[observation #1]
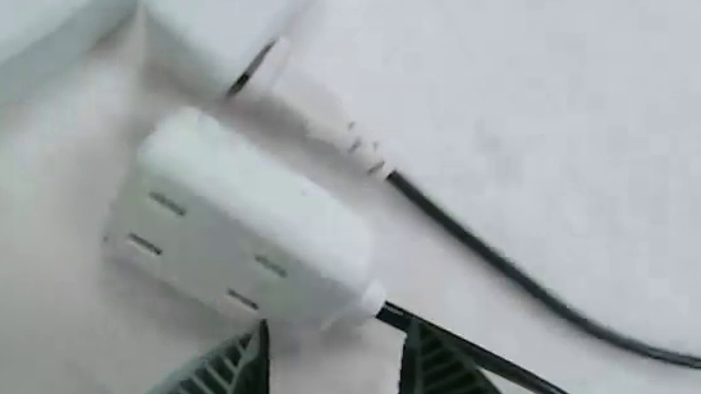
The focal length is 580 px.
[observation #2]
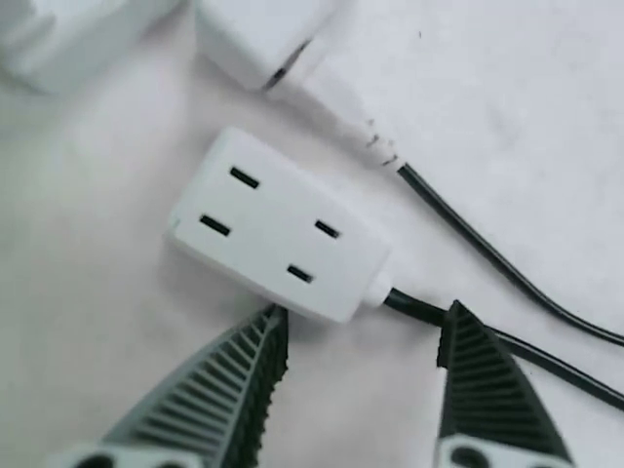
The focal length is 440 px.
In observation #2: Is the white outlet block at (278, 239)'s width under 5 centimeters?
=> yep
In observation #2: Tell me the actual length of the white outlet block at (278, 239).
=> 5.5 centimeters
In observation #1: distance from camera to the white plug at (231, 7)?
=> 10.3 centimeters
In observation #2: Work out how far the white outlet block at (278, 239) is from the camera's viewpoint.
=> 9.7 centimeters
